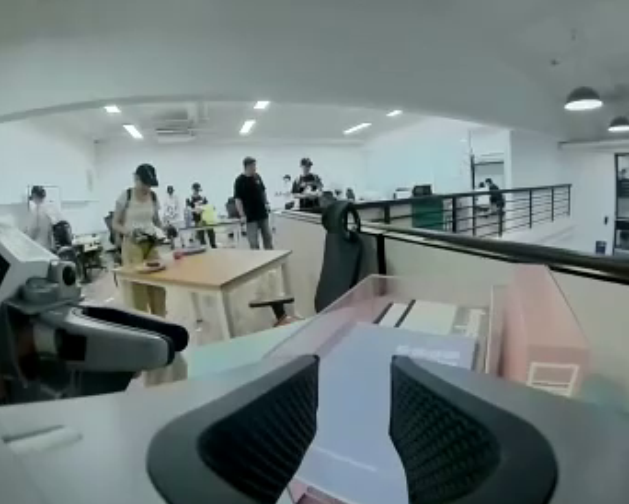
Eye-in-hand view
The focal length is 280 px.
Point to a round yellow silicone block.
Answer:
Not found.
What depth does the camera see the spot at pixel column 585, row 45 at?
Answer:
Around 6.4 ft.
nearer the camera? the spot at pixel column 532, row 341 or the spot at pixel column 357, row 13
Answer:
The spot at pixel column 532, row 341.
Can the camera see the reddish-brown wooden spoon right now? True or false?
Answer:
False.
